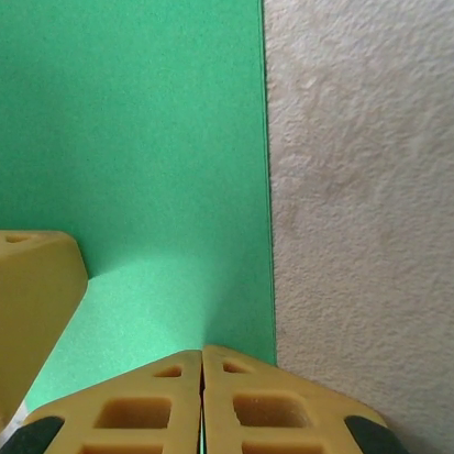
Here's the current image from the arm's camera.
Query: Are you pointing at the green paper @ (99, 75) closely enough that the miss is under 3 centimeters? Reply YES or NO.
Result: NO
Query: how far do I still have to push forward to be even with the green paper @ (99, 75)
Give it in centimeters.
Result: 1.9 centimeters
